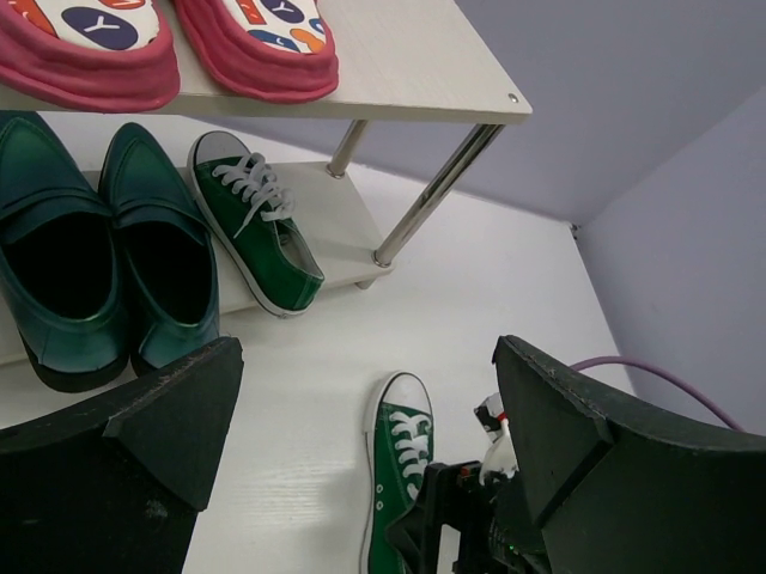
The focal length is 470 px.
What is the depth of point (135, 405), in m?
0.089
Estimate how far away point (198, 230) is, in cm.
45.0
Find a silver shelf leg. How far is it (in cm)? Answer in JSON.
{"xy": [341, 158], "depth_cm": 66.9}
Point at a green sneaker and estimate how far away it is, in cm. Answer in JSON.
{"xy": [245, 208], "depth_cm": 51.7}
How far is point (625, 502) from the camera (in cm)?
7.0
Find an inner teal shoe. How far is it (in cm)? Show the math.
Pixel: (163, 238)
Edges: (120, 251), (208, 234)
Size in the image = sqrt((208 - 120)^2 + (251 - 234)^2) = 90 px
Real size ≈ 8.4 cm
Depth = focal length * real size / size in the image = 470 * 8.4 / 90 = 43.9 cm
